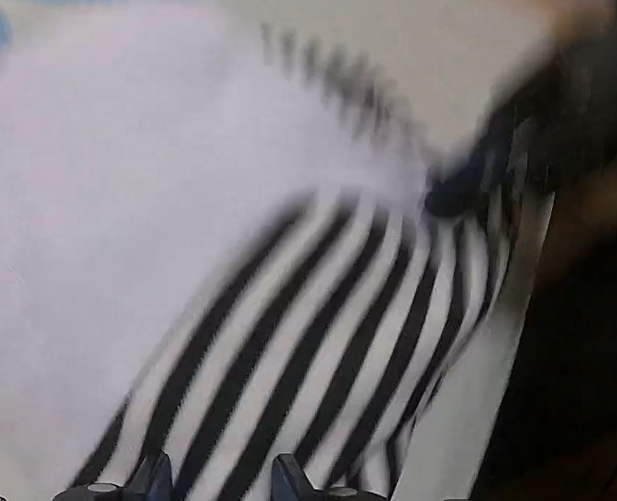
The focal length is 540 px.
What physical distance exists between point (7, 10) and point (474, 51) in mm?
545

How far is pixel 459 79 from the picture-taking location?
570 millimetres

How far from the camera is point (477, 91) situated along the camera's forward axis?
565mm

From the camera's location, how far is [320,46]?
516mm

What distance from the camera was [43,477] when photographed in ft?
0.588

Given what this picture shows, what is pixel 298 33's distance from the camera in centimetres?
52.1

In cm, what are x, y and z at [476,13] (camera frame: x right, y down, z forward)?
(27.6, -38.2, 77.0)

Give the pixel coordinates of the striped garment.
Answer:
[310, 318]

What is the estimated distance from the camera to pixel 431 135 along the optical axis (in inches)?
18.33

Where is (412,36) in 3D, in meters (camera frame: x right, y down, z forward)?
(0.133, -0.264, 0.613)

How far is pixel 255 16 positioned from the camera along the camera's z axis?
20.70 inches

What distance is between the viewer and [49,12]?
0.437m
